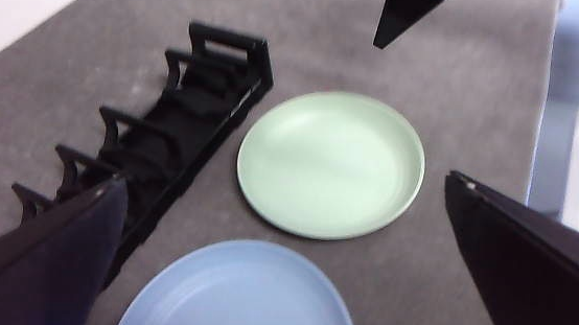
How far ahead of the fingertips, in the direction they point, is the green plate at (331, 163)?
14.0 in
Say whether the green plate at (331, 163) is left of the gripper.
no
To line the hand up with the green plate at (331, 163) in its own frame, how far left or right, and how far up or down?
right: 2.0 in, then down: 7.4 in
